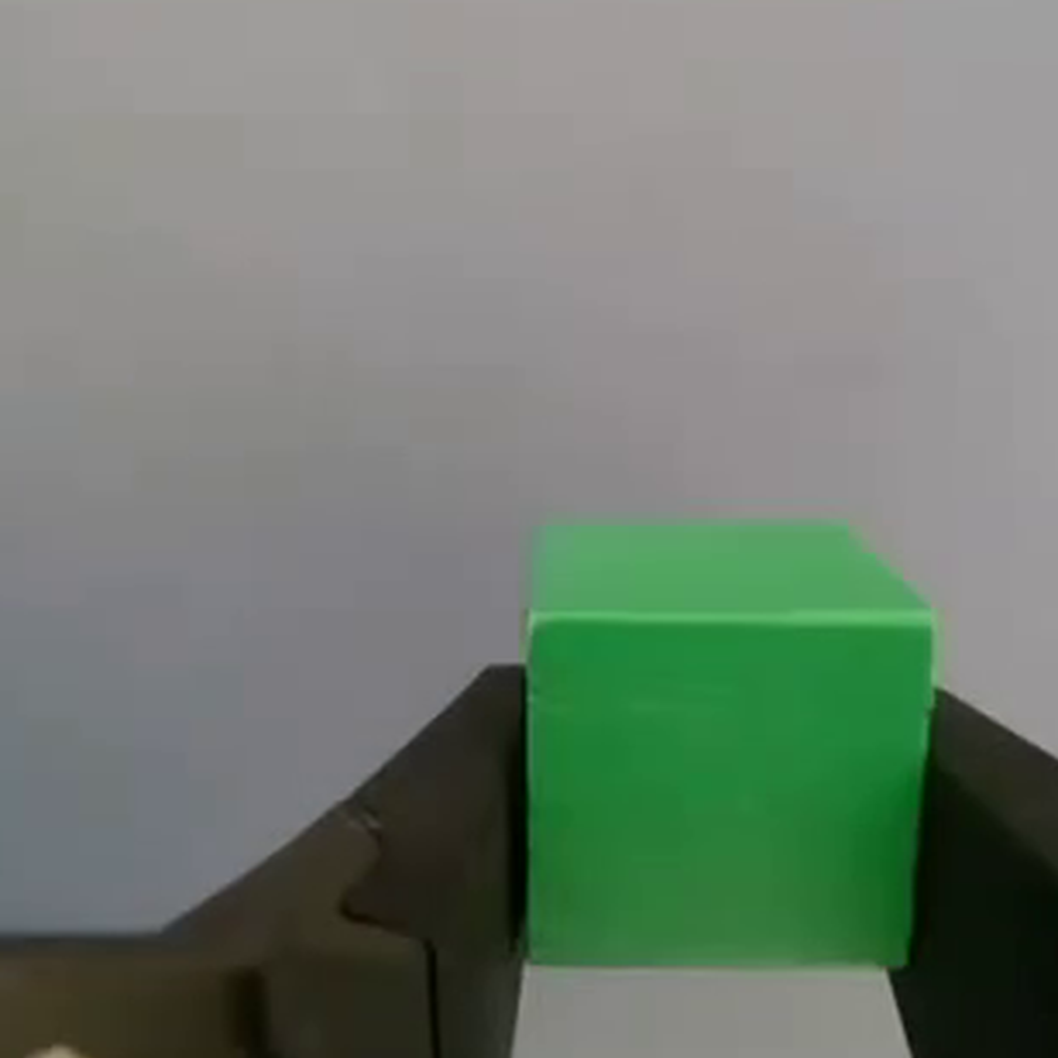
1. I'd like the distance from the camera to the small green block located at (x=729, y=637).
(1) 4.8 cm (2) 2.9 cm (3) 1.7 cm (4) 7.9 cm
4
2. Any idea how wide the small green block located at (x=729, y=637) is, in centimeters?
3.0 cm
